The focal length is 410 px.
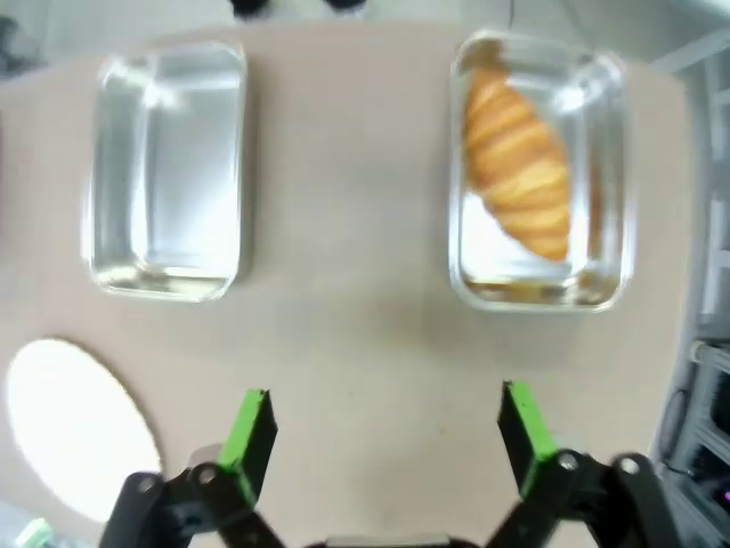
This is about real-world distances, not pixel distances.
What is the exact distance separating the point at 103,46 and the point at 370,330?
161.9 centimetres

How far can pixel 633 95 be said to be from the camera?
0.903 ft

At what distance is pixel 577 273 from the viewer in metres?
0.295

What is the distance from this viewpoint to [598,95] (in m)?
0.255

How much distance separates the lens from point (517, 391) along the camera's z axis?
0.127 meters

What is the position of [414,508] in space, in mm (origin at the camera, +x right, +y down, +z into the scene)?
(45, 206, 338)

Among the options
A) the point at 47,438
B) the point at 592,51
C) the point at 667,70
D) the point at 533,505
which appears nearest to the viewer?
the point at 533,505

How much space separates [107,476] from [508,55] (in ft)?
1.763

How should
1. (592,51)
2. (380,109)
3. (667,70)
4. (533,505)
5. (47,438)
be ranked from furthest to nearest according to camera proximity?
(667,70)
(47,438)
(380,109)
(592,51)
(533,505)

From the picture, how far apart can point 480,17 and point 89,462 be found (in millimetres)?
1419

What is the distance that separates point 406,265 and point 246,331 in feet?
0.450

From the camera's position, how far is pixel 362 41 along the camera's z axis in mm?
283

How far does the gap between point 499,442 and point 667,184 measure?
0.886 feet

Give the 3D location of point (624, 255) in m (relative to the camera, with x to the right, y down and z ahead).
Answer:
(0.177, -0.019, 0.243)

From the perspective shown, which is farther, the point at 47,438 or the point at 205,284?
the point at 47,438

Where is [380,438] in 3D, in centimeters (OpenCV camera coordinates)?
(1.2, 13.1, 32.9)

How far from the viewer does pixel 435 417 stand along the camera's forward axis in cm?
32.3

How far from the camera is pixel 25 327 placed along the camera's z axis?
33.8 cm

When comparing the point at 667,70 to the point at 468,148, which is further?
the point at 667,70

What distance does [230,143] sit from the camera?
0.299m

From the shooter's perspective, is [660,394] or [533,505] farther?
[660,394]

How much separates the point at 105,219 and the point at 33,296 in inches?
6.57

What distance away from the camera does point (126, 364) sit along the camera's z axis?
0.334m
